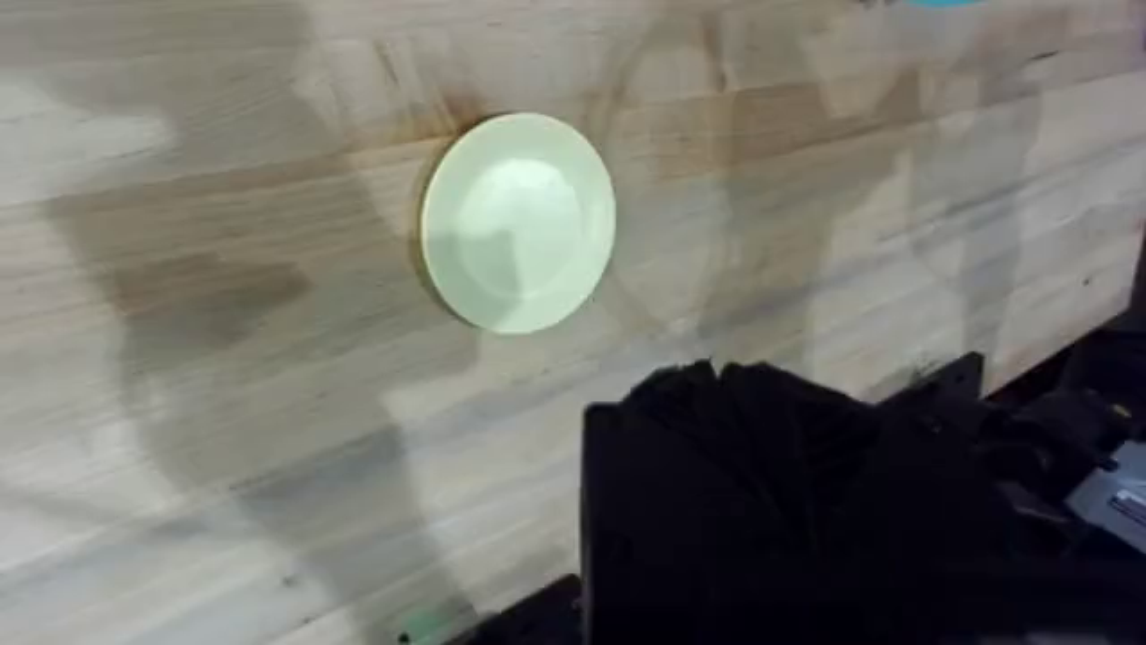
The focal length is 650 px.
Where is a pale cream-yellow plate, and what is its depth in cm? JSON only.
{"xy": [520, 223], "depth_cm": 34.5}
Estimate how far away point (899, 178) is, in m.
0.524
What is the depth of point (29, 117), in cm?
23.2
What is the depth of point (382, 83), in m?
0.293
